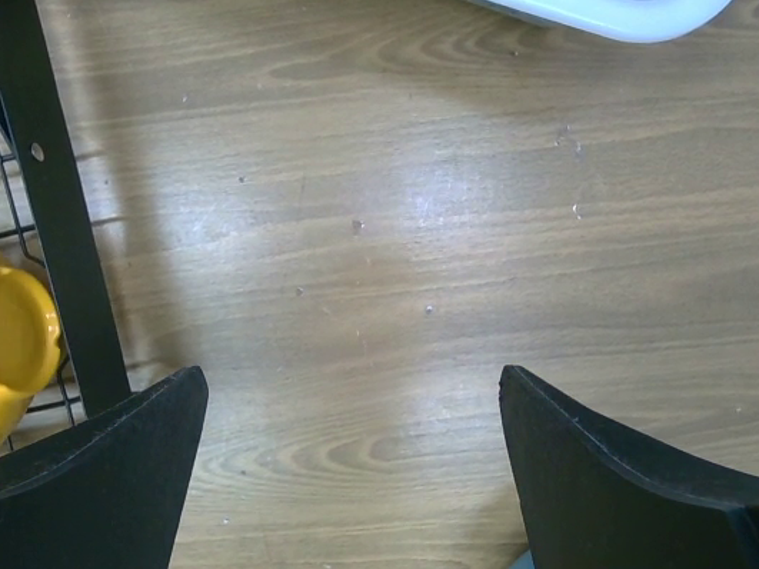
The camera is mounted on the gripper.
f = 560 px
(1) how far sideways is the white plastic basket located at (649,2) from the tool tip
Solution: Looks like 101 mm right.
(2) How far is the white plastic basket in front of your fingers, counting only the gripper's forward direction?
Solution: The white plastic basket is 119 mm ahead.
